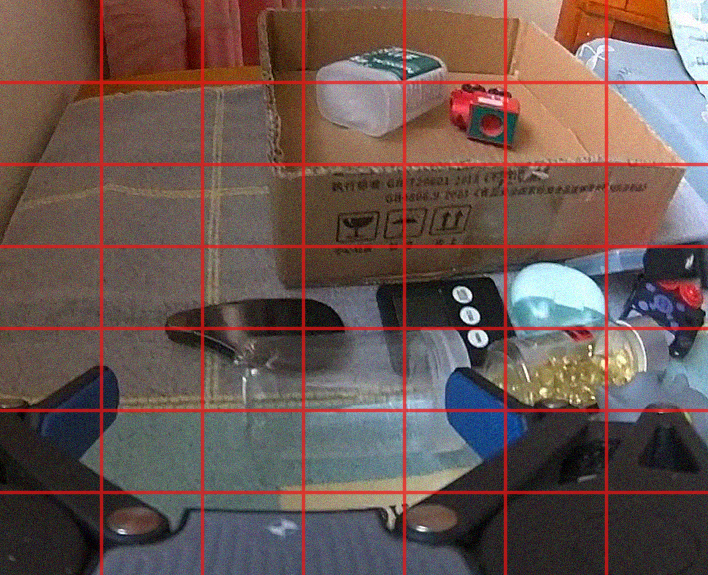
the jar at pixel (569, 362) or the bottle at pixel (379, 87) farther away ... the bottle
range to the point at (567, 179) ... 25 cm
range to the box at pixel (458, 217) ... 25 cm
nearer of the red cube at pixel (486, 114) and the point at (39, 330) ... the point at (39, 330)
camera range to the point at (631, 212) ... 28 cm
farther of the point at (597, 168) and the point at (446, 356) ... the point at (597, 168)
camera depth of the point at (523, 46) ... 43 cm
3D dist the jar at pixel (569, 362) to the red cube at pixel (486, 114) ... 20 cm
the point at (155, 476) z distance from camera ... 20 cm
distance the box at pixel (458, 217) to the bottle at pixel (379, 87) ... 12 cm
